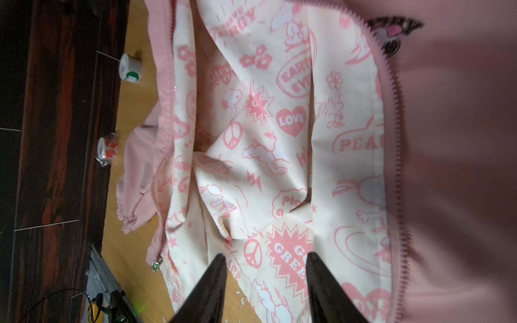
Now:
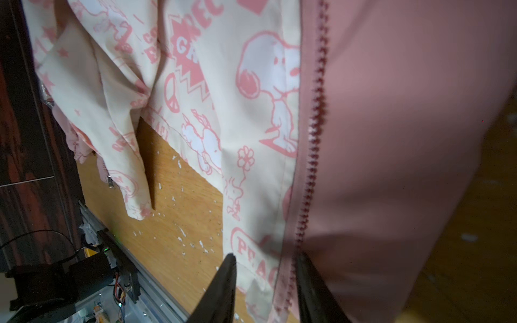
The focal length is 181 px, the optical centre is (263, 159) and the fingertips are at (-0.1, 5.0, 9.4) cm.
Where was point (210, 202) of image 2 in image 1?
out of view
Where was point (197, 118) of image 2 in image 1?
[277, 295]
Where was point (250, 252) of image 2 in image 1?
out of view
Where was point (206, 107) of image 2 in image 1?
[288, 293]
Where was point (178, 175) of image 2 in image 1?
[238, 308]
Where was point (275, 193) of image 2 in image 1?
out of view
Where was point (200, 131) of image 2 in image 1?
[276, 301]
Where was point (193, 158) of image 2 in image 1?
[261, 310]
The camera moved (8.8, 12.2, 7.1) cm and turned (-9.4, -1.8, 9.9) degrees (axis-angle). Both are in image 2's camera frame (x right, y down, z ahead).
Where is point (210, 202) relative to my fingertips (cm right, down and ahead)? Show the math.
Same point in image 1: out of view, so can't triangulate
Depth by eye ≈ 15.7 cm
Right of the camera ≈ -4.6 cm
Down from the camera ≈ 3.5 cm
From the fingertips = (right, down, depth) - fingertips = (-4.6, 3.5, 15.7) - (-0.1, 5.0, 9.4) = (-4.5, -1.5, 6.3) cm
Is that point where the fingertips would close? no
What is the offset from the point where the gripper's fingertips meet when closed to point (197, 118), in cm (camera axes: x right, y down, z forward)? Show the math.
Same point in image 1: (277, 295)
Lens distortion: small, but non-square pixels can throw off triangulation
Depth by eye ≈ 13.2 cm
Right of the camera = (x - centre x) * depth / focal length = (197 - 263) * 13.2 / 181 = -4.8 cm
Down from the camera = (y - centre y) * depth / focal length = (118 - 159) * 13.2 / 181 = -3.0 cm
From the fingertips = (right, down, depth) - fingertips = (-4.8, -3.0, 13.2) - (-0.1, 5.0, 9.4) = (-4.7, -8.0, 3.8) cm
Is that point where the fingertips would close? no
